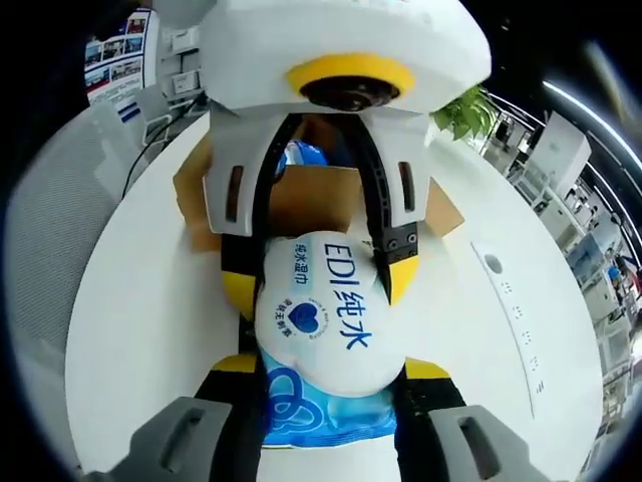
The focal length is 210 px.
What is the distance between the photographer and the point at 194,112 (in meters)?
1.547

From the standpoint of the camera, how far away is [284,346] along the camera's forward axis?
3.26 inches

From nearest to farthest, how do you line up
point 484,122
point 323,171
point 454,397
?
point 454,397
point 323,171
point 484,122

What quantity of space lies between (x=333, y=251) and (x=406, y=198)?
5.3 centimetres

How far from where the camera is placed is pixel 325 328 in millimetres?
90

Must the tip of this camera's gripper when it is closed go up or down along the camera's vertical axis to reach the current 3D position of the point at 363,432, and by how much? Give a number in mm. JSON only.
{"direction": "down", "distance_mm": 25}

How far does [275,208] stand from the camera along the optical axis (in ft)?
0.547

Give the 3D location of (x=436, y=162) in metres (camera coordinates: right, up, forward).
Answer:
(0.278, 0.251, 0.466)

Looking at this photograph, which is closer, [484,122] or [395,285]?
[395,285]

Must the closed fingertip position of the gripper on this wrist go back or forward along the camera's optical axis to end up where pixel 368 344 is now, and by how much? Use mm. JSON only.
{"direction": "back", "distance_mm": 41}

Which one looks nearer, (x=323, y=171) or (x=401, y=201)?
(x=401, y=201)

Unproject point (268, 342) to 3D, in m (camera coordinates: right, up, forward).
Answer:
(-0.027, -0.037, 0.085)

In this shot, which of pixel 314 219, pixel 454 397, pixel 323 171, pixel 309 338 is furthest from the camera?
pixel 314 219

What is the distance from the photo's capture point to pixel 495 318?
0.652 ft

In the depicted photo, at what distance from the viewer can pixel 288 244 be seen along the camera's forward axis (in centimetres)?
12.8

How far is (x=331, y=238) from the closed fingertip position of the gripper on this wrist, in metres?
0.069

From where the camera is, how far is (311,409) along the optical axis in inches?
2.82

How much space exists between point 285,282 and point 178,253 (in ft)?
0.509

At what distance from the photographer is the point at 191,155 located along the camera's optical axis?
14.5cm

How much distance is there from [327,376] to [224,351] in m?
0.105

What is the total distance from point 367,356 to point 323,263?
0.057 meters

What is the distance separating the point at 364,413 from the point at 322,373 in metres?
0.028

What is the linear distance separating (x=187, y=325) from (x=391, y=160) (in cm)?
18.7

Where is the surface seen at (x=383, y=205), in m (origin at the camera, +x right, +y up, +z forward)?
(0.026, 0.026, 0.098)

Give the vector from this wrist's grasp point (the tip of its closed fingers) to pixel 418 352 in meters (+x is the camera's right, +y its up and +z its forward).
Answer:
(0.067, -0.029, 0.036)

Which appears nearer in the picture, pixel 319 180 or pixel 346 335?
pixel 346 335

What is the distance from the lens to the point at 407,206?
103 mm
